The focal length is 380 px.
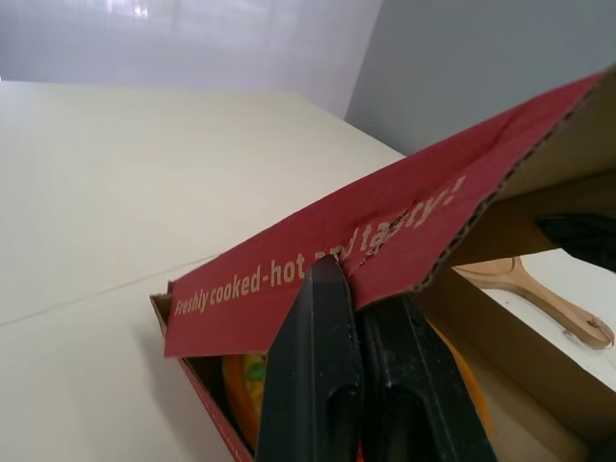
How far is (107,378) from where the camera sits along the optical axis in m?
0.203

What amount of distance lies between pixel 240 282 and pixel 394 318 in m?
0.089

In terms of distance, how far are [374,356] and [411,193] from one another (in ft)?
0.143

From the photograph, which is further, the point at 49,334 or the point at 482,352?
the point at 482,352

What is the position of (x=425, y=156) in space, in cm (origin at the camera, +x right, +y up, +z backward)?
(2.7, 1.8, -8.9)

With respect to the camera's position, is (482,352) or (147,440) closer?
(147,440)

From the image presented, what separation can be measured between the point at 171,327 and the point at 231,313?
0.238 ft

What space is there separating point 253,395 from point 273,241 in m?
0.102

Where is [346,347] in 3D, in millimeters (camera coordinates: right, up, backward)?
(6, -19, -62)

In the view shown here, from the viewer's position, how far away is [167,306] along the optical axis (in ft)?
0.722

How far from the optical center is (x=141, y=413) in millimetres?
193

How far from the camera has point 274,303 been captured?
124 millimetres

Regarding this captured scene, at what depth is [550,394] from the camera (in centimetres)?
28.0

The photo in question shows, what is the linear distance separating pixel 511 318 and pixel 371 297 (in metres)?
0.272

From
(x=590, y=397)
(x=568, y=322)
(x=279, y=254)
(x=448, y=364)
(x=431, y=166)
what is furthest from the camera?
(x=568, y=322)

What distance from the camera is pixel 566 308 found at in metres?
0.398

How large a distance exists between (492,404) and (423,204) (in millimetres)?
254

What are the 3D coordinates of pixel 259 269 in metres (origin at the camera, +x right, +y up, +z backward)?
(-0.018, -0.013, -0.137)

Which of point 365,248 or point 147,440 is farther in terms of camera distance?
point 147,440

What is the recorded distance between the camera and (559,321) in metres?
0.388

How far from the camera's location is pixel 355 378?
5.8 cm

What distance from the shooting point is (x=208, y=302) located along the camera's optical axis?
6.57 inches

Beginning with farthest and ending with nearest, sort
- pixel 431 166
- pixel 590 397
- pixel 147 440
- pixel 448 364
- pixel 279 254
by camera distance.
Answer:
1. pixel 590 397
2. pixel 147 440
3. pixel 279 254
4. pixel 431 166
5. pixel 448 364
